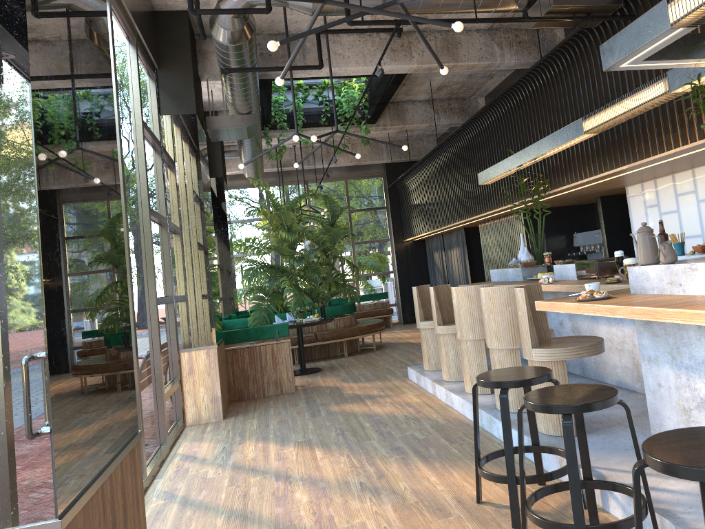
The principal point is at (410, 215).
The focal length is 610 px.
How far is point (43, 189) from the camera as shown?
5.73ft

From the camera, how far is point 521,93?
782 cm

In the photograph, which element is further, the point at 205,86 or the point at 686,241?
the point at 205,86

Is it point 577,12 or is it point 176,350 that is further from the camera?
point 176,350

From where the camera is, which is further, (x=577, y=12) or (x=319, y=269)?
(x=319, y=269)

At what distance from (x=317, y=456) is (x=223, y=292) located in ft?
20.3

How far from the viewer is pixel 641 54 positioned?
127 inches

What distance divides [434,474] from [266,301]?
23.1ft

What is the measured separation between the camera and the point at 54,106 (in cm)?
192

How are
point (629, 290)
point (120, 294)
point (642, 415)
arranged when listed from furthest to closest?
point (642, 415) > point (629, 290) > point (120, 294)

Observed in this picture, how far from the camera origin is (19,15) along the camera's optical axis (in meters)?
1.74

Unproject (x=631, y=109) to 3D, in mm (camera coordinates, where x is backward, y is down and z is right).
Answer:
(-4612, -803, 1665)

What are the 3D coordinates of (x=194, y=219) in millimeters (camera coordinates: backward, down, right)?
(-6522, 40, -2308)

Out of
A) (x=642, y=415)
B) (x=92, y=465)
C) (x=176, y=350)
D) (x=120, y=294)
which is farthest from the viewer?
(x=176, y=350)

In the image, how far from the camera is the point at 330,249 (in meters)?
11.0

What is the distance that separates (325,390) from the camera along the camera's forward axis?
24.3ft

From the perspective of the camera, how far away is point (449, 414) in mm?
5480

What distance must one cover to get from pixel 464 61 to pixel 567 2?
3218mm

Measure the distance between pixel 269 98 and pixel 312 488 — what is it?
6267 millimetres

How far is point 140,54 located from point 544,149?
408 centimetres

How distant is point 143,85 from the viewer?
20.1 ft

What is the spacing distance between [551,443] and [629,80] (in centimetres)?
342

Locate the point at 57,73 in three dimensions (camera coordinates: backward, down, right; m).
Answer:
(-1.98, -0.46, -1.14)
